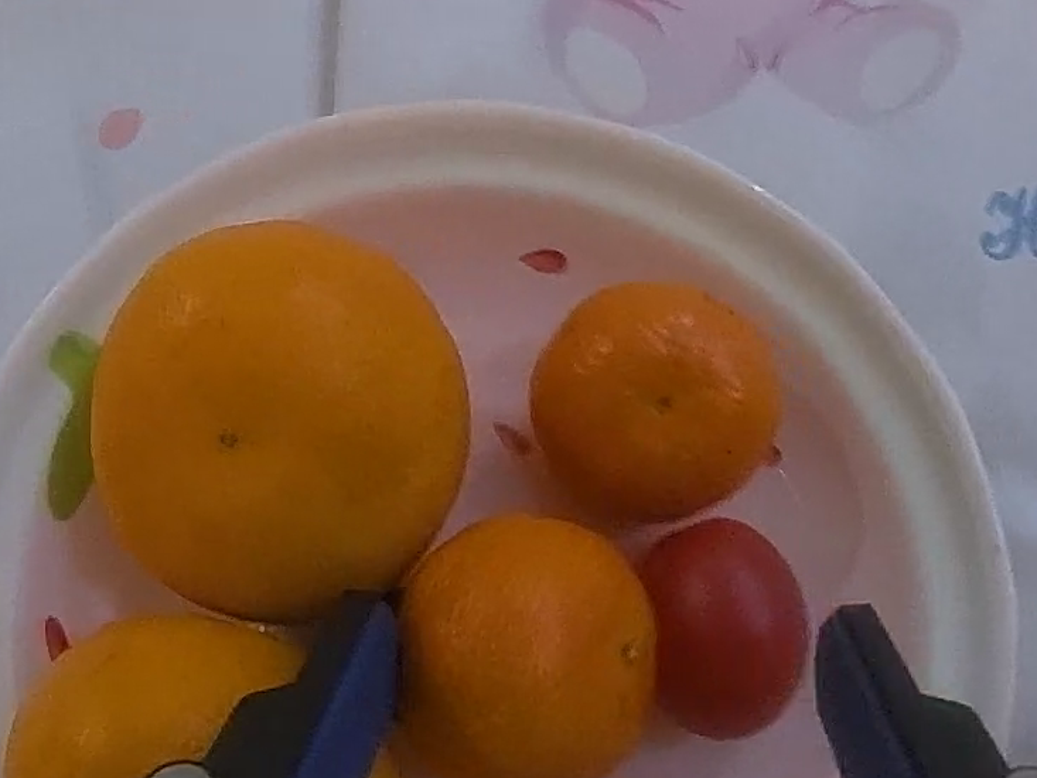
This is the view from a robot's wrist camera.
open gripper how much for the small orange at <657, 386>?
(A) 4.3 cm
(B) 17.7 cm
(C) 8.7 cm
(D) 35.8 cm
(A)
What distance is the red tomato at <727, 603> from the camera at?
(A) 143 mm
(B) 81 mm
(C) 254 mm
(A)
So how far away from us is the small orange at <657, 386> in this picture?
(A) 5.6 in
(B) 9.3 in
(A)
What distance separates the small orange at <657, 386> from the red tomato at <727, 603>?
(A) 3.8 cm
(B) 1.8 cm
(A)
